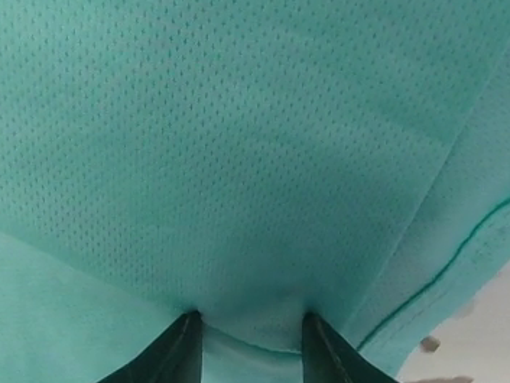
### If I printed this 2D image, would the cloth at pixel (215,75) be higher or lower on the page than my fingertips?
higher

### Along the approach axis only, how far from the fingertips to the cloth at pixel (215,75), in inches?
0.4

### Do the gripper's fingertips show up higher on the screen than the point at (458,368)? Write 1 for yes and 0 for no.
1

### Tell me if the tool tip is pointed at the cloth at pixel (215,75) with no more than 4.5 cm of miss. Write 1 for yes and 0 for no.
0

